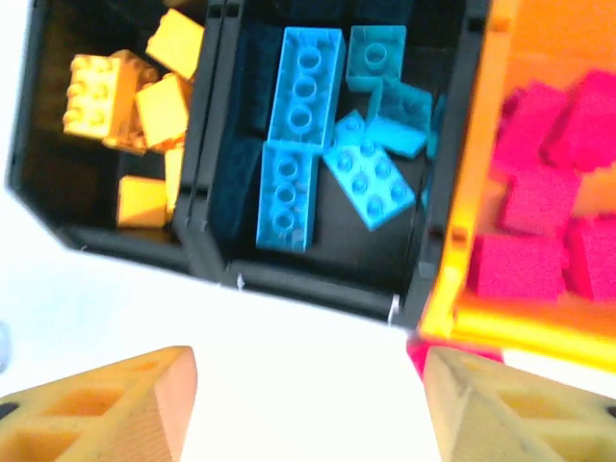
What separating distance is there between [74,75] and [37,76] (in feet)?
0.072

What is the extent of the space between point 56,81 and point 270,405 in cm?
25.1

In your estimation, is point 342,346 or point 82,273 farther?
point 82,273

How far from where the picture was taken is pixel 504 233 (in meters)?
0.219

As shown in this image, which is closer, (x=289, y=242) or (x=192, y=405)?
(x=192, y=405)

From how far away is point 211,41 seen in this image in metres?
0.187

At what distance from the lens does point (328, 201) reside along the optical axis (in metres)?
0.250

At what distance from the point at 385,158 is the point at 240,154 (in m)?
0.084

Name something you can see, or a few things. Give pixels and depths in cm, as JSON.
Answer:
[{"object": "yellow bin", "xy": [462, 192], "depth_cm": 15.9}]

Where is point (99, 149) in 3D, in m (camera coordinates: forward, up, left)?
(0.268, 0.058, 0.147)

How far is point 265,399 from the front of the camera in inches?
10.38

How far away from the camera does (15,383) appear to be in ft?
1.037

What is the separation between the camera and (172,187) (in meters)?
0.243

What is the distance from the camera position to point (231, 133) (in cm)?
19.6

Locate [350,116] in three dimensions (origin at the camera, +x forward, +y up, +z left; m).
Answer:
(0.226, 0.068, -0.027)

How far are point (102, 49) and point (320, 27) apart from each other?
149 mm

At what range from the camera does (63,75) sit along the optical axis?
9.08 inches

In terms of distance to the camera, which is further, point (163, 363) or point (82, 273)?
point (82, 273)
